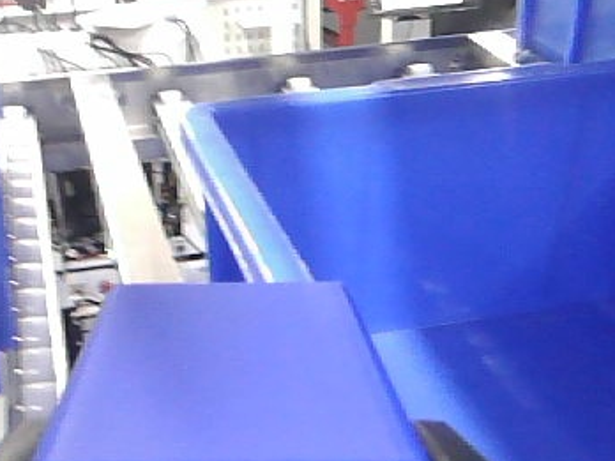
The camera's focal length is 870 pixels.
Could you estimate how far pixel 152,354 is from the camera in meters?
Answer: 0.108 m
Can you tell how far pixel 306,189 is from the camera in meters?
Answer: 0.502 m
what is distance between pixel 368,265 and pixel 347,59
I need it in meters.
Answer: 0.546 m
